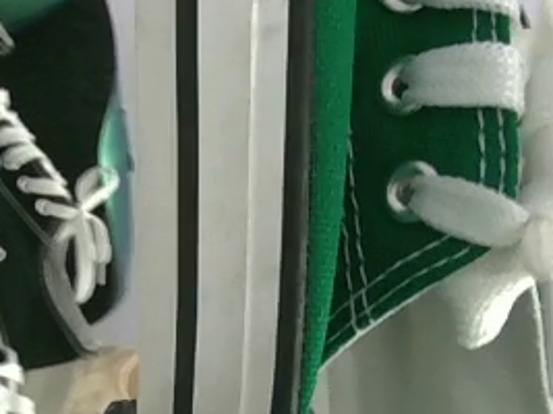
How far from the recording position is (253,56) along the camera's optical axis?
0.358ft

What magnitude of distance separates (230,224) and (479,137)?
6.9 centimetres

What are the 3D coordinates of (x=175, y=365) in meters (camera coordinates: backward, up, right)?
(-0.108, -0.022, -0.014)

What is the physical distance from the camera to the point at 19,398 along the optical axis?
41.9cm

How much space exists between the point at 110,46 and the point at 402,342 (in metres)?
0.482

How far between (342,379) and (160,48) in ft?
0.314

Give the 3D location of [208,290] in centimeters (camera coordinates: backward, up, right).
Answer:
(-10.8, -1.1, -0.9)

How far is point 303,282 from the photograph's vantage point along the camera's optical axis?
111mm

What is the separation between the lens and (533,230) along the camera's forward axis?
152 mm

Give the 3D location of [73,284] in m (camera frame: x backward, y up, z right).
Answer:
(-0.527, -0.051, -0.135)

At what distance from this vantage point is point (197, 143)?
10.9 cm

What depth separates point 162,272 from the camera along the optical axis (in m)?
0.109

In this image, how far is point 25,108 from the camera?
545mm

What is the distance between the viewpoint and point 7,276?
497mm

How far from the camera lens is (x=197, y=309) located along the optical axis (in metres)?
0.108

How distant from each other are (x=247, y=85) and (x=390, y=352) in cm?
9.1
